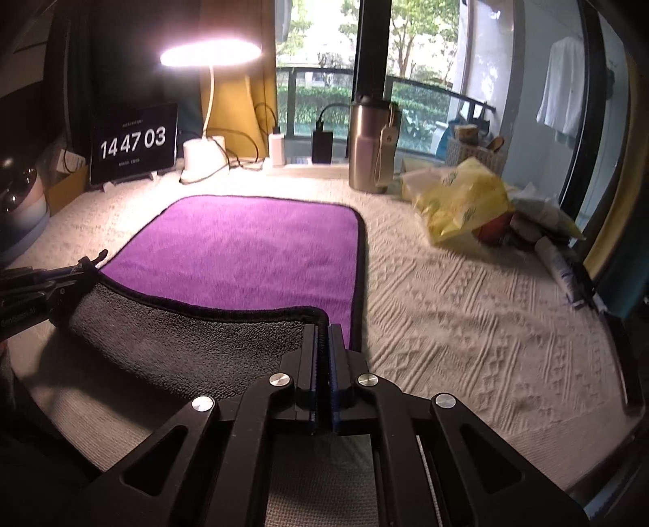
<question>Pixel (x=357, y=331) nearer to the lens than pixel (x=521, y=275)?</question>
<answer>yes</answer>
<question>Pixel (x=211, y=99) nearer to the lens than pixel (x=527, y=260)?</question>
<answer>no</answer>
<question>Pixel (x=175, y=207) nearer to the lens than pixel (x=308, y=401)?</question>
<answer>no</answer>
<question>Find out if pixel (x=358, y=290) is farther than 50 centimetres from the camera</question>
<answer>no</answer>
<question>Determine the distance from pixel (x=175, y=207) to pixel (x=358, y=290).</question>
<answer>31.2 centimetres</answer>
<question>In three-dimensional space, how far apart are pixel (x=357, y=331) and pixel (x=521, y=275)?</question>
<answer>24.9 centimetres</answer>
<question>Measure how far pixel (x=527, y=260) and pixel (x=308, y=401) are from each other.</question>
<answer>38.1 centimetres</answer>
